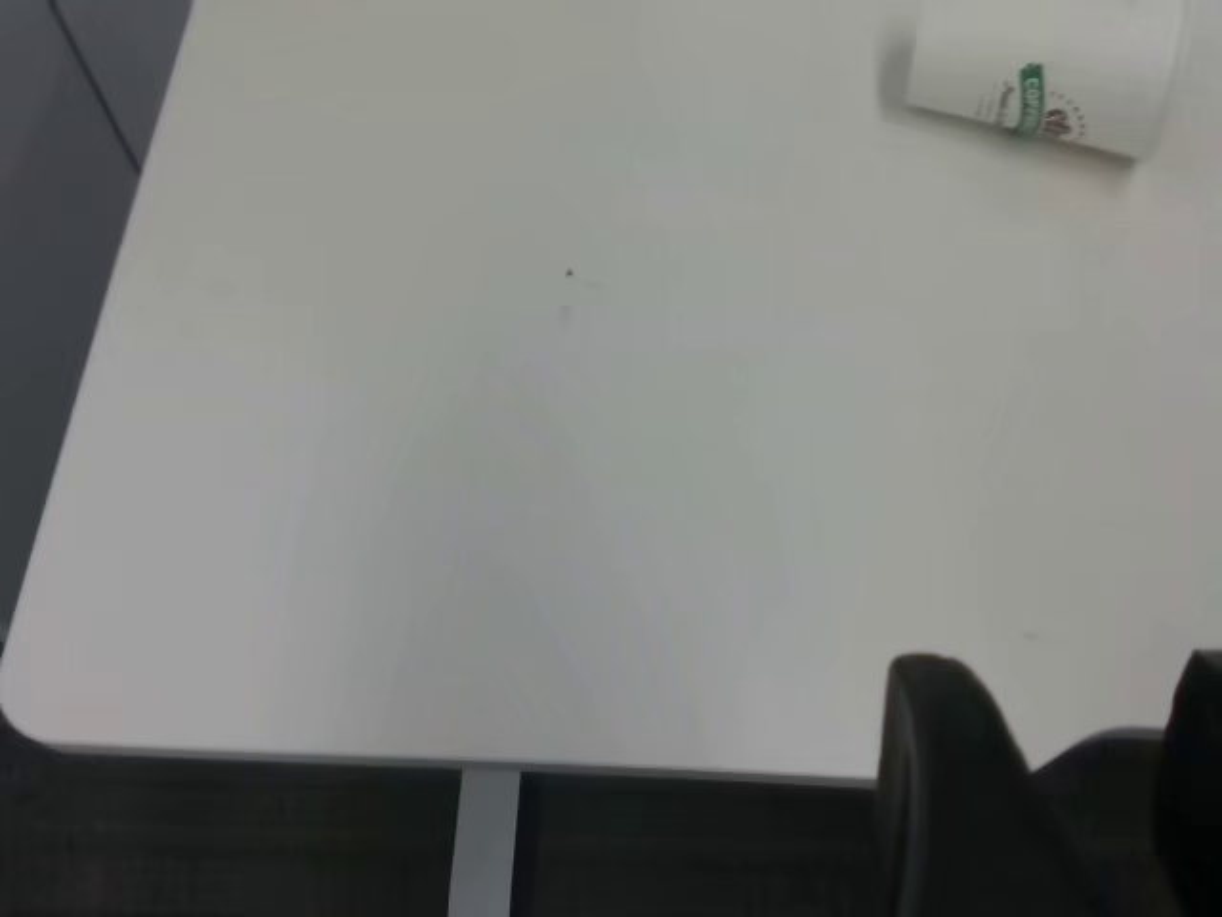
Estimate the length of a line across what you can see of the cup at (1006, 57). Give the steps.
Physical size ~ 11.8 cm
Edges: (915, 44), (1172, 81)
Size in the image = sqrt((1172 - 915)**2 + (81 - 44)**2) = 260 px
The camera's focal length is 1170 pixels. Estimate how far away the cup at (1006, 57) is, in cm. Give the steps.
Distance from the camera = focal length * physical size / size in the image = 1170 * 11.8 / 260 = 53.1 cm
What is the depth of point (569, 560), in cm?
49.3
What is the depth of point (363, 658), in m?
0.47
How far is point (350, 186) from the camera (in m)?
0.58
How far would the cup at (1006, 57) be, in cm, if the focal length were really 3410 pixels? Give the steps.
Distance from the camera = focal length * physical size / size in the image = 3410 * 11.8 / 260 = 154.8 cm
